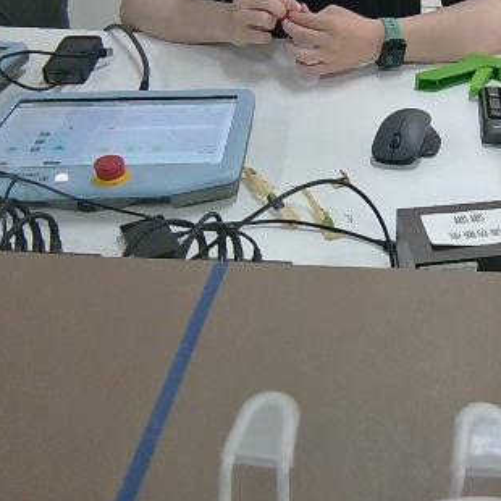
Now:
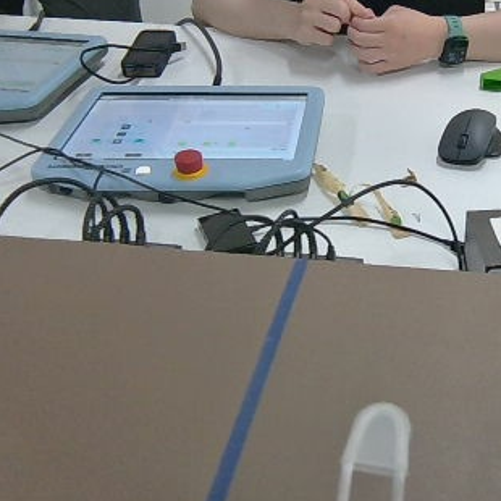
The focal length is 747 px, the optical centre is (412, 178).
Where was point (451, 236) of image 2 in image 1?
[383, 236]
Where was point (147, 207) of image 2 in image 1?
[67, 216]
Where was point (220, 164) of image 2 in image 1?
[143, 169]
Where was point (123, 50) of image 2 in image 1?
[45, 57]
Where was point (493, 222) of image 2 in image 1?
[424, 219]
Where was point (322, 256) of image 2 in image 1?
[247, 259]
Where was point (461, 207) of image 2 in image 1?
[393, 206]
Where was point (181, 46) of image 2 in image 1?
[108, 51]
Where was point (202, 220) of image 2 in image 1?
[124, 228]
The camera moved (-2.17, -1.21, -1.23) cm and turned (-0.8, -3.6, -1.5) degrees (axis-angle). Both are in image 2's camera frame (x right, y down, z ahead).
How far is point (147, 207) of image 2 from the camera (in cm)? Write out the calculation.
Same point in image 1: (67, 216)
Lens distortion: small
Corrected for the turn = (67, 216) rotated by (0.8, 3.6, 1.5) degrees = (122, 196)
Disparity in x = 122 - 147 = -25 px
Pixels from centre = 122 - 412 = -290 px
Depth = (focal length * move right - pixels from centre * move ahead) / disparity = (747 * (-2.17) - (-290) * (-1.23)) / (-25) = (-1620.99 - 356.7) / (-25) = -1977.69 / (-25) = 79.1 cm
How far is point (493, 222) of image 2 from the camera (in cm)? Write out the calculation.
Same point in image 1: (424, 219)
Lens distortion: small
Corrected for the turn = (424, 219) rotated by (0.8, 3.6, 1.5) degrees = (470, 210)
Disparity in x = 470 - 493 = -23 px
Pixels from centre = 470 - 412 = 58 px
Depth = (focal length * move right - pixels from centre * move ahead) / disparity = (747 * (-2.17) - 58 * (-1.23)) / (-23) = (-1620.99 - (-71.34)) / (-23) = -1549.65 / (-23) = 67.4 cm
